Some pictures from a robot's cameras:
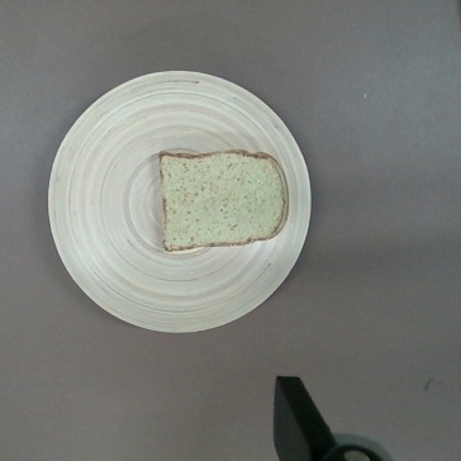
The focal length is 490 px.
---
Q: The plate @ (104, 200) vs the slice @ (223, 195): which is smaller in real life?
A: The slice.
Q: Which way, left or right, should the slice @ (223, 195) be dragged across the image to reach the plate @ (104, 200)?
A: Left.
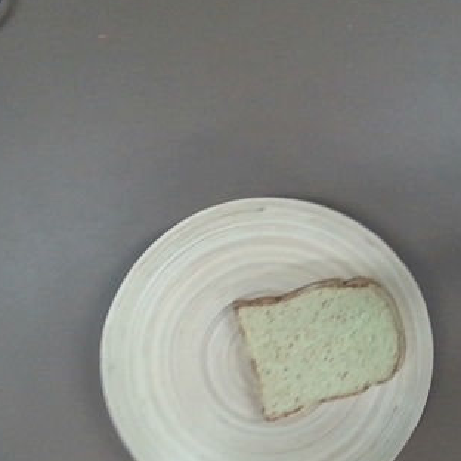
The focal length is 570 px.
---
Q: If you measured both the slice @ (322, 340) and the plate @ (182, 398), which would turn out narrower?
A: The slice.
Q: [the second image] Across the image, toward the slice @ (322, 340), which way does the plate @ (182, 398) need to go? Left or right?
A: Right.
